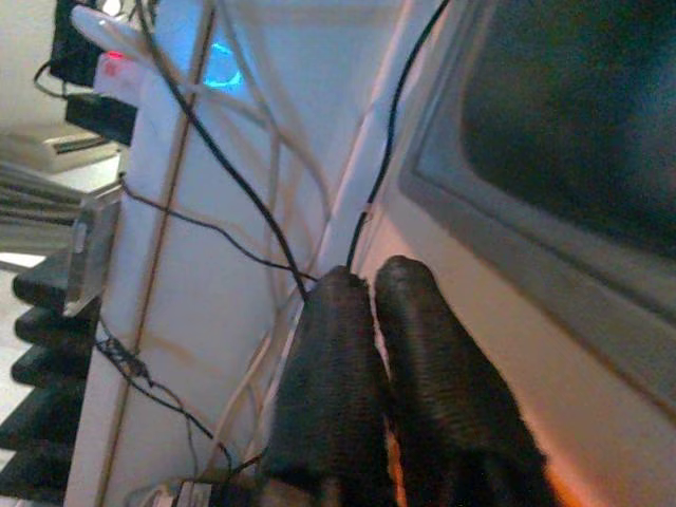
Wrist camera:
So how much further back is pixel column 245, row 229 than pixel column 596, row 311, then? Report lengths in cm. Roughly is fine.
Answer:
29 centimeters
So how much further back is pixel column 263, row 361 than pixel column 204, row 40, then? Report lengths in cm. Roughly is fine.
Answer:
13 centimeters
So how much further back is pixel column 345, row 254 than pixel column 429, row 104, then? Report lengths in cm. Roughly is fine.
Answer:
9 centimeters
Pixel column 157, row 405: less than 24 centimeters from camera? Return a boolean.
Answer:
False
